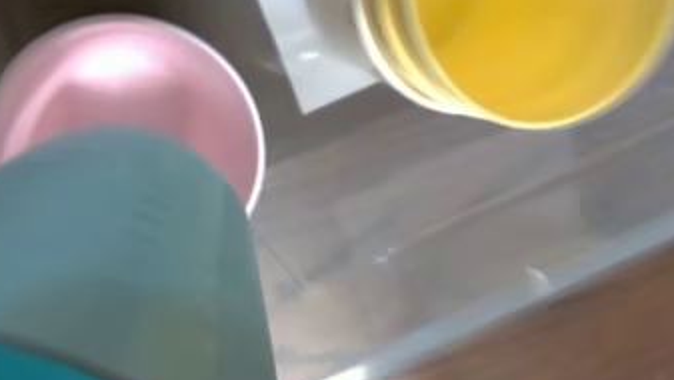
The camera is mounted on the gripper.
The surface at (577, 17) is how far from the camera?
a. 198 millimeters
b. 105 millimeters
a.
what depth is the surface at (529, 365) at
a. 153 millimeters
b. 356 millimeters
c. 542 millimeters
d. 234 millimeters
b.
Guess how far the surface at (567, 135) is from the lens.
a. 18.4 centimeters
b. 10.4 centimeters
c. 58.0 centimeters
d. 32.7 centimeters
d.
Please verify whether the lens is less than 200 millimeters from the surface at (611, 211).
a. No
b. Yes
a.
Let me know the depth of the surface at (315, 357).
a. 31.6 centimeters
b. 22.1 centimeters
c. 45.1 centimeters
a.
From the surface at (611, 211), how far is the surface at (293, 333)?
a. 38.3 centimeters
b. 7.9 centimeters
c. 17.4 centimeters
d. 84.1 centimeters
c.
